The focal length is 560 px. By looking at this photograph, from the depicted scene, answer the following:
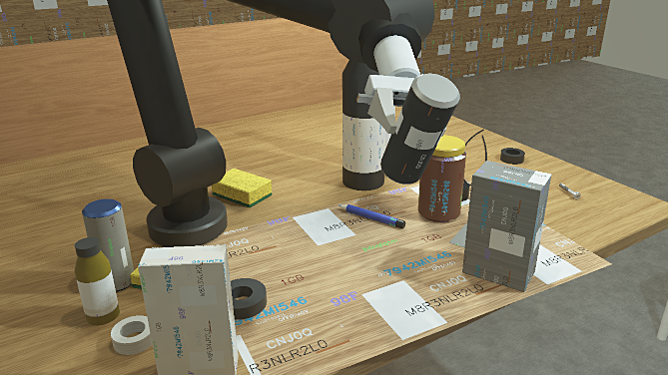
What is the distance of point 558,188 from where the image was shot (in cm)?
113.5

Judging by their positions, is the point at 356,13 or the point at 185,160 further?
the point at 185,160

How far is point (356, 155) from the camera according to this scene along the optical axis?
110.4cm

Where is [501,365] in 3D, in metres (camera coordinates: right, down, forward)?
(0.548, 0.581, 1.838)

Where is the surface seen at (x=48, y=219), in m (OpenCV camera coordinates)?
(-0.528, 0.059, 1.042)

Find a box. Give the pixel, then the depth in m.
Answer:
(190,311), 0.640 m

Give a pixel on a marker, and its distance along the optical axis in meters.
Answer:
(374, 215), 1.018 meters

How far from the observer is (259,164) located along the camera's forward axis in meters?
1.261

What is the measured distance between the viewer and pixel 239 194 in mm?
1077

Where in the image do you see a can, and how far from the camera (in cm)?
(419, 128), 59.5 cm

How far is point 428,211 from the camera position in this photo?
3.321 feet

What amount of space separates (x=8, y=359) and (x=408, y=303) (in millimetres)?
531

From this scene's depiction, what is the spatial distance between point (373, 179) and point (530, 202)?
409 mm

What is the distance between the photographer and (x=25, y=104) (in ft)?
4.102

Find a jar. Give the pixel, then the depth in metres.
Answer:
(443, 182), 0.976 metres

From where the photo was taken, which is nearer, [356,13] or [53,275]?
[356,13]

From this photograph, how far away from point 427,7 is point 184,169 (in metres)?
0.451

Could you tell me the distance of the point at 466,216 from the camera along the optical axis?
1.036 meters

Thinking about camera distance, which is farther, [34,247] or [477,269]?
[34,247]

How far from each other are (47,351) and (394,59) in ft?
1.904

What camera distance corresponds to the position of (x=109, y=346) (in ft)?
2.425
